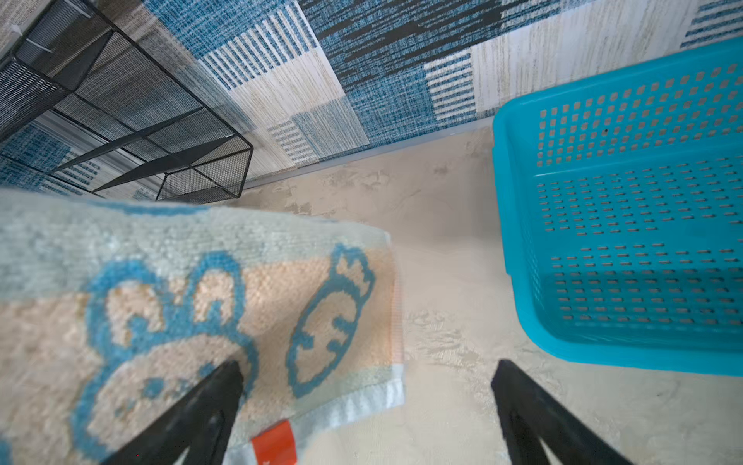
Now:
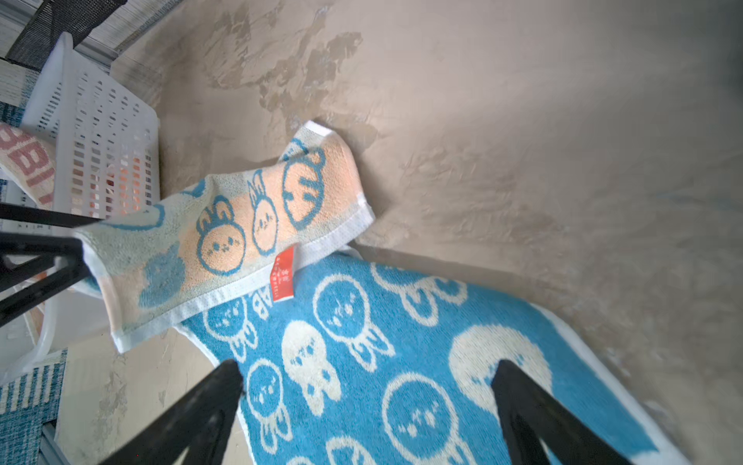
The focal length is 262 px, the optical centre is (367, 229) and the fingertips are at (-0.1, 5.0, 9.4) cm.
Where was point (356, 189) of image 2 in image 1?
[393, 343]
